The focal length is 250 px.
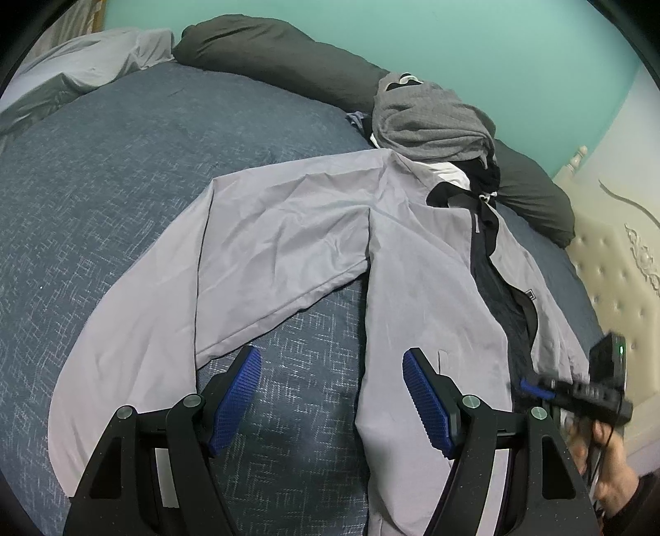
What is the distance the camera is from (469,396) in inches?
2.84

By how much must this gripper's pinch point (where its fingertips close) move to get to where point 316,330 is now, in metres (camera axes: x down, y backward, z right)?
(0.011, -0.085, -0.011)

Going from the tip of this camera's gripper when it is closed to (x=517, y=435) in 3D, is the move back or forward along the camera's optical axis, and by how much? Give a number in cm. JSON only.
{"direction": "back", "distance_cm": 7.6}

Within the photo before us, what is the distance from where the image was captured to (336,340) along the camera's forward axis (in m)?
0.216

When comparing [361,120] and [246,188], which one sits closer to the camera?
[246,188]

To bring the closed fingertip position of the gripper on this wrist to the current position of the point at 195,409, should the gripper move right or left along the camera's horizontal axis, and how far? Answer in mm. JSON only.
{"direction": "left", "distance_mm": 42}

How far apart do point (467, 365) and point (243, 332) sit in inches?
9.41

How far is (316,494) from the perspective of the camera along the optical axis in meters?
0.131

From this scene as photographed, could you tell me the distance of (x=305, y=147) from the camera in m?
0.423

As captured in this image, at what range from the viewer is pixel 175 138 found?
0.308 m

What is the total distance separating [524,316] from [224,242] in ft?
1.689

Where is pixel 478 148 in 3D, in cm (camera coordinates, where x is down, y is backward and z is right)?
(-34.8, -53.8, 40.3)

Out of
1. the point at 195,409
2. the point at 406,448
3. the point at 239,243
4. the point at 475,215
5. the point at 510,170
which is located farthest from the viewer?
the point at 510,170

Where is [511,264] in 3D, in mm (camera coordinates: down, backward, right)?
(-28, -465, 409)

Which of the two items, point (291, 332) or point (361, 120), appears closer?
point (291, 332)

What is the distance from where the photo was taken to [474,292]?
30.1cm

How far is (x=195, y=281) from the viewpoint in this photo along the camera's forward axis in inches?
6.93

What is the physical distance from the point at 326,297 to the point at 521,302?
1.375 ft

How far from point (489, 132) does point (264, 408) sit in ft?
2.675

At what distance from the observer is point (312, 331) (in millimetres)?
213

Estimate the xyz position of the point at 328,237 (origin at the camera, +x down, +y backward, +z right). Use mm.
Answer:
(-42, -266, -1)

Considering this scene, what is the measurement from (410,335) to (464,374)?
0.089m

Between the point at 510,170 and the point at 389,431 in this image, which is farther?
the point at 510,170

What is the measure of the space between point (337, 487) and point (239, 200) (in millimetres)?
269

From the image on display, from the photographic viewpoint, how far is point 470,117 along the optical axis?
0.487 m

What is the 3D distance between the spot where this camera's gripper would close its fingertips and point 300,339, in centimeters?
8.0

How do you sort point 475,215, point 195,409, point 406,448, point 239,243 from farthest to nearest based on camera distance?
point 475,215
point 239,243
point 406,448
point 195,409
